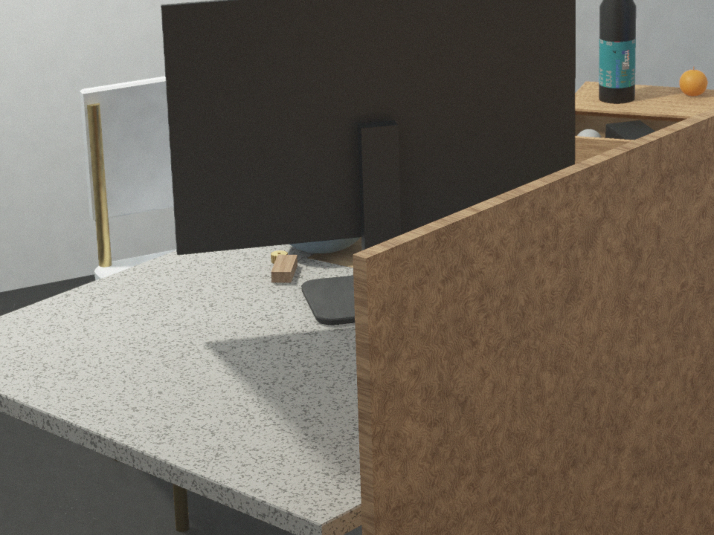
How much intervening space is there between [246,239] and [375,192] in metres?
0.20

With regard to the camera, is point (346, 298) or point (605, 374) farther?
point (346, 298)

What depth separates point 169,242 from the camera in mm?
6050

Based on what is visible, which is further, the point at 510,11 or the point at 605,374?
the point at 510,11

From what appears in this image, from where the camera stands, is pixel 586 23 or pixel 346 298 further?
pixel 586 23

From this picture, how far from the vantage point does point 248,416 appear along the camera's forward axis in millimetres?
2945

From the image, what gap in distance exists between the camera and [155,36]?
19.171 feet

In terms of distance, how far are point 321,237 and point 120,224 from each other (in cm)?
276.6

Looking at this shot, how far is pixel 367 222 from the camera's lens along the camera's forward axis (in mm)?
3245

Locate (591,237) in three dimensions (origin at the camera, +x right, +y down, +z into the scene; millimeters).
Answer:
(293, -38, 2761)

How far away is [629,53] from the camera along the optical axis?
17.499 feet

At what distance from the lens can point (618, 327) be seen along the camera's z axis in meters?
2.85

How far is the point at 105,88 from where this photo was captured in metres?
4.61

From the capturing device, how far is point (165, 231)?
6.04 meters

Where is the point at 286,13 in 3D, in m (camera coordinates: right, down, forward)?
(-0.100, -0.361, 3.139)

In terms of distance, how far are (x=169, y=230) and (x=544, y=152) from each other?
2860 mm

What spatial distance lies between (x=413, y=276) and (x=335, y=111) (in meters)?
0.73

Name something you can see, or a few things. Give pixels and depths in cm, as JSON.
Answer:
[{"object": "block", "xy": [284, 268], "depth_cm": 341.0}]
